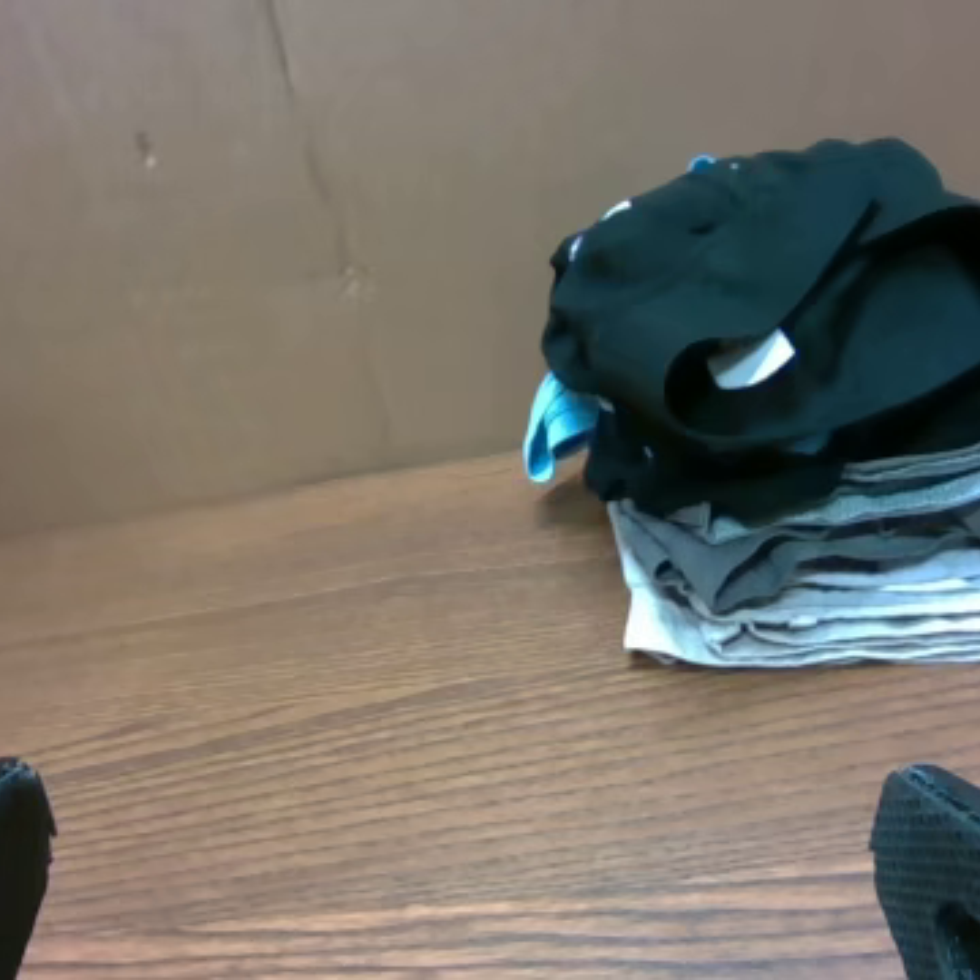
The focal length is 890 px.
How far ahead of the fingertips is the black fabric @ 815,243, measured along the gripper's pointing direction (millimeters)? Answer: 294 mm.
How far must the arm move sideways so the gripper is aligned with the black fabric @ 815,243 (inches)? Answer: 5.6 in to the right.
